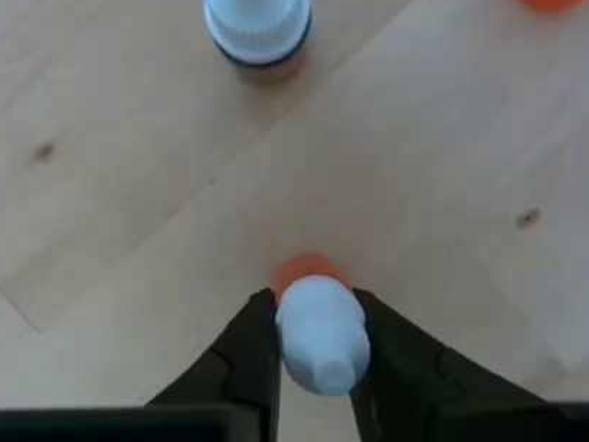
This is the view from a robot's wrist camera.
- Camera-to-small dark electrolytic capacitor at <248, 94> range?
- No small dark electrolytic capacitor in view, so I can't say.
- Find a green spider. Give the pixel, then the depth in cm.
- This image doesn't seem to have a green spider in it.
